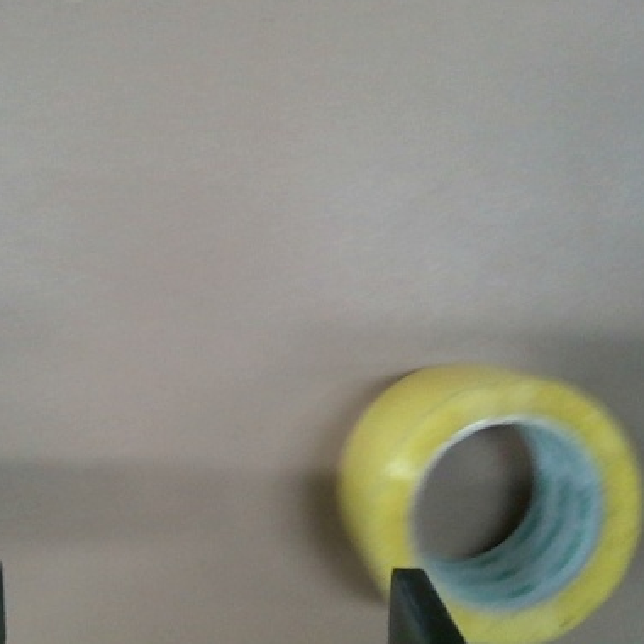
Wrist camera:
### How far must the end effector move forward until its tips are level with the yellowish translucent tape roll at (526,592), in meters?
0.093

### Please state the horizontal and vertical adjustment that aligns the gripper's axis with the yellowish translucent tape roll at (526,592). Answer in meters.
0.125 right; 0.041 down

